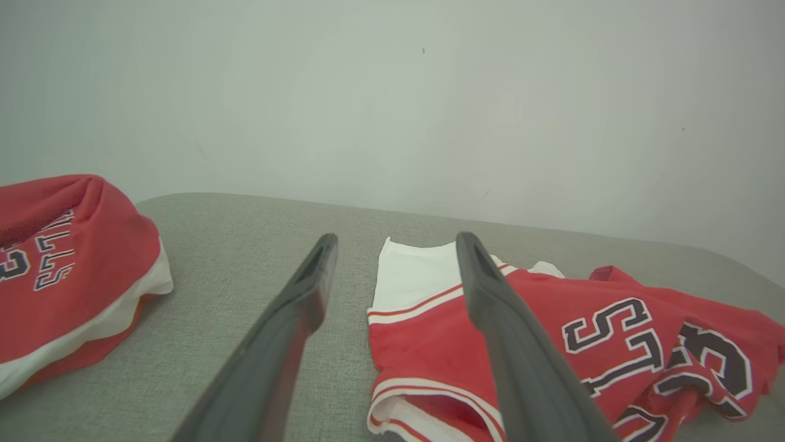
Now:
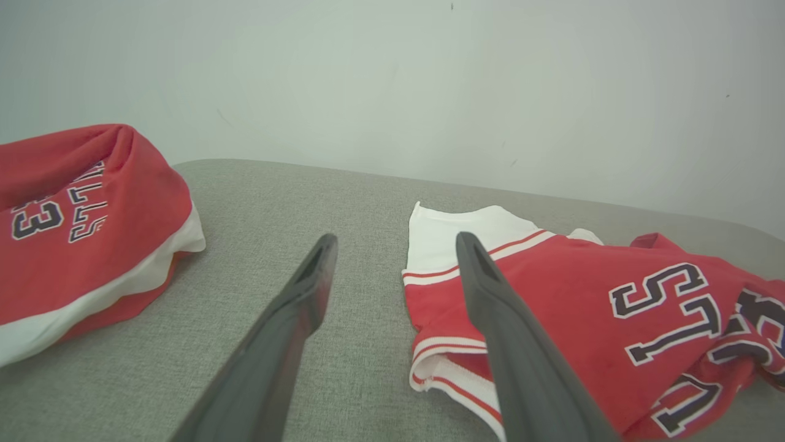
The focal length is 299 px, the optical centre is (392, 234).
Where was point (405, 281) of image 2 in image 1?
[369, 320]
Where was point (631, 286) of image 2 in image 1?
[582, 321]
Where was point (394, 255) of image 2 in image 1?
[361, 292]
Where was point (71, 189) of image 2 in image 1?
[39, 237]
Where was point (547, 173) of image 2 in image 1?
[518, 203]
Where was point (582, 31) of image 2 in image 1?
[543, 74]
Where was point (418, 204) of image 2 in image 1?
[388, 238]
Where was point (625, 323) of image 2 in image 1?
[575, 358]
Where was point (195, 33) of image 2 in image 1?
[176, 72]
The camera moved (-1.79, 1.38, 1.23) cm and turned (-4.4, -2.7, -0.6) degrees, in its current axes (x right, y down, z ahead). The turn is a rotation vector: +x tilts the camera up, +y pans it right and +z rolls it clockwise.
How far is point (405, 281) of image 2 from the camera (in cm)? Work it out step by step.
Match in image 1: (369, 320)
Lens distortion: small
Without the rotation = (369, 320) rotated by (4.4, 2.7, 0.6) degrees = (383, 295)
Disparity in x = 383 - 405 = -22 px
Pixels from centre = 383 - 392 = -9 px
Depth = (focal length · move right - pixels from centre · move ahead) / disparity = (299 · (-1.79) - (-9) · 1.23) / (-22) = (-535.21 - (-11.07)) / (-22) = -524.14 / (-22) = 23.8 cm
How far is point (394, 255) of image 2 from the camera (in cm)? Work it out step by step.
Match in image 1: (361, 292)
Lens distortion: small
Without the rotation = (361, 292) rotated by (4.4, 2.7, 0.6) degrees = (375, 268)
Disparity in x = 375 - 394 = -19 px
Pixels from centre = 375 - 392 = -17 px
Depth = (focal length · move right - pixels from centre · move ahead) / disparity = (299 · (-1.79) - (-17) · 1.23) / (-19) = (-535.21 - (-20.91)) / (-19) = -514.3 / (-19) = 27.1 cm
